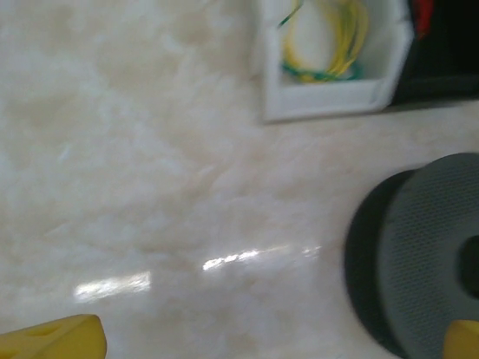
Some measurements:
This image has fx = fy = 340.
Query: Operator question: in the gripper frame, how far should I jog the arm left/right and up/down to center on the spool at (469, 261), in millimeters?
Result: Move the gripper 189 millimeters to the right and 116 millimeters down.
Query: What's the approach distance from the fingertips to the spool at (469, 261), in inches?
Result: Close to 8.1 inches.
